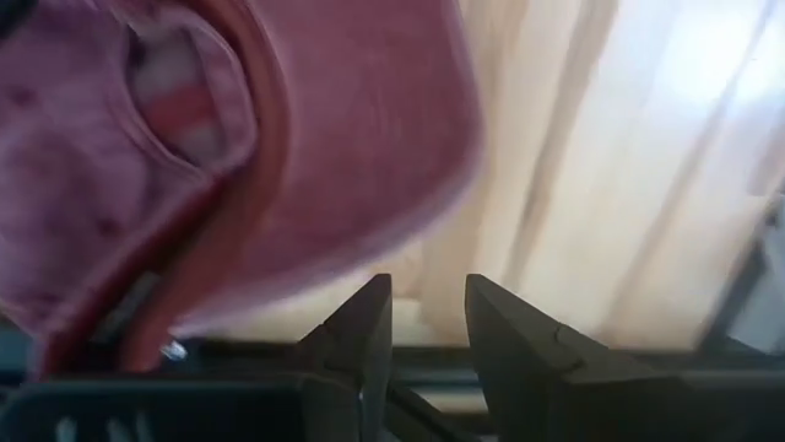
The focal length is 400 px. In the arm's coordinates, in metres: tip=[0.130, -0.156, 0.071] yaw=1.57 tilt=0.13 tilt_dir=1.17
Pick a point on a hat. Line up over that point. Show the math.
Hat: pixel (245, 160)
Where the gripper would land: (401, 211)
Error right in the image ≈ -0.061 m
Error up in the image ≈ 0.023 m
Image right, in the arm's axes = (cos(yaw), sin(yaw)) = (cos(1.57), sin(1.57)) = (0.001, 1.000)
Image up, in the arm's axes = (-sin(yaw), cos(yaw)) = (-1.000, 0.001)
Move = error right × image right + error up × image up = -0.061 × (0.001, 1.000) + 0.023 × (-1.000, 0.001) = (-0.023, -0.061) m
Target = tip + move = (0.130, -0.156) + (-0.023, -0.061) = (0.107, -0.217) m
Distance to move = √((-0.023)² + (-0.061)²) = 0.065 m
Already lined up (within 0.02 m)? 0.065 ≥ 0.02, so no
